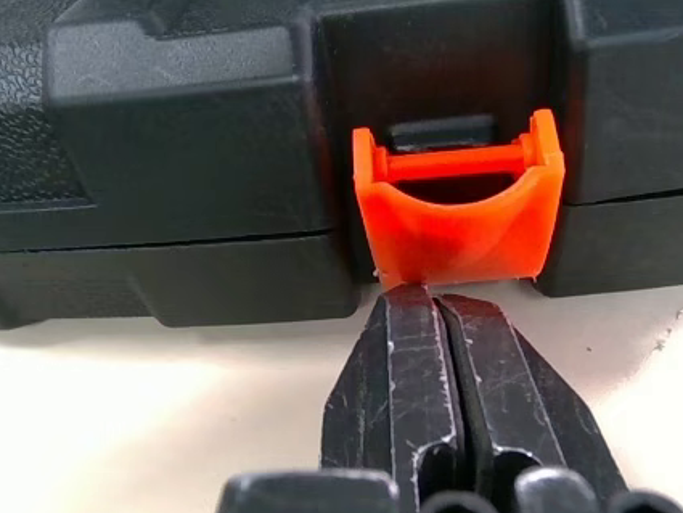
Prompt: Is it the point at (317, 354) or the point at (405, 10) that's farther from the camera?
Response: the point at (317, 354)

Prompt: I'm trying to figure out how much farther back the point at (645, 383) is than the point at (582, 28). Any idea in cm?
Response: 2.8 centimetres

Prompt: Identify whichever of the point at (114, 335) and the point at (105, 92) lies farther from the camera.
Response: the point at (114, 335)

